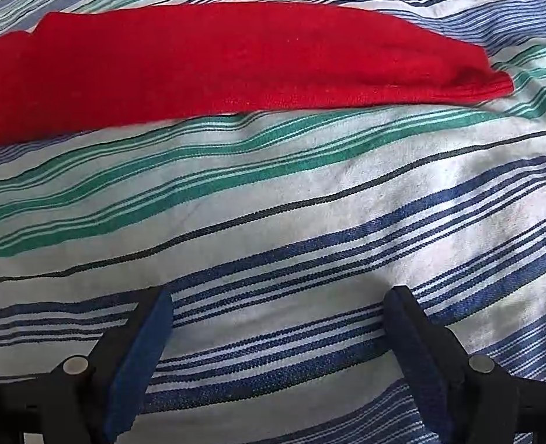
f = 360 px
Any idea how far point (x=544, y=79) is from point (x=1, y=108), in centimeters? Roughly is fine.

36

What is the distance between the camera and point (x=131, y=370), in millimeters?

80

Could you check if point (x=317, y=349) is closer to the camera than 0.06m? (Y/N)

N.

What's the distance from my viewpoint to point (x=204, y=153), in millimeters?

151

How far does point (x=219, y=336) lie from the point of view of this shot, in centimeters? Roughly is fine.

11

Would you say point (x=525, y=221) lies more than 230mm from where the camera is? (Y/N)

N.

